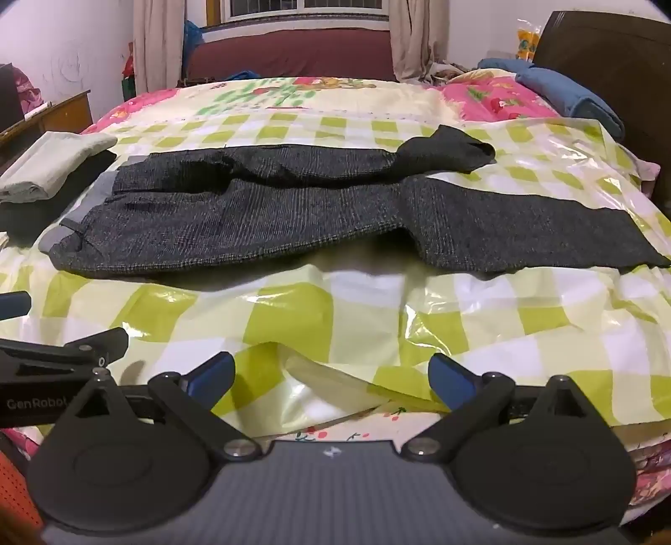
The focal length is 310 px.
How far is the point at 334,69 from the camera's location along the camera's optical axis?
178.8 cm

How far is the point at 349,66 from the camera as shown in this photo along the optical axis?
1766mm

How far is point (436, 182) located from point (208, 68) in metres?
2.400

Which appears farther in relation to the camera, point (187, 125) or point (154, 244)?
point (187, 125)

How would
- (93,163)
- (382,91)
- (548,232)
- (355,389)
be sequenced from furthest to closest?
(382,91)
(93,163)
(548,232)
(355,389)

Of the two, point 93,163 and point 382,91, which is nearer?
point 93,163

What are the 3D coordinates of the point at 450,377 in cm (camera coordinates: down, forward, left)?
(3.5, 10.5, -4.3)

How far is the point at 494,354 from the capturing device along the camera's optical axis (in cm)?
17.8

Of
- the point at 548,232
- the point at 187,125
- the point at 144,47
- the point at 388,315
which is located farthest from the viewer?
the point at 144,47

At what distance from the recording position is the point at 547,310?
0.225m

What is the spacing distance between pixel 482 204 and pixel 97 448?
0.399 m

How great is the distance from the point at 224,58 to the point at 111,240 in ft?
7.614

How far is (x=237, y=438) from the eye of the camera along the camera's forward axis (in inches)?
2.30

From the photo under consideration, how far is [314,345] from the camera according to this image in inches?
7.35

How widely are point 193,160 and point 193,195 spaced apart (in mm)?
43

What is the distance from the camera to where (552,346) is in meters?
0.168

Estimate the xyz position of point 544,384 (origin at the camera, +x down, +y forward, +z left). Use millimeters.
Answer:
(61, 149, -126)

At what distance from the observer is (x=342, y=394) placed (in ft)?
0.551

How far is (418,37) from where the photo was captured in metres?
1.556

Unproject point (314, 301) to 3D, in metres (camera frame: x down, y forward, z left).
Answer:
(0.012, 0.206, 0.013)

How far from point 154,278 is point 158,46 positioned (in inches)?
103.54

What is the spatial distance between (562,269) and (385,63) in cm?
208.4

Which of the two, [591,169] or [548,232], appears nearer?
[548,232]
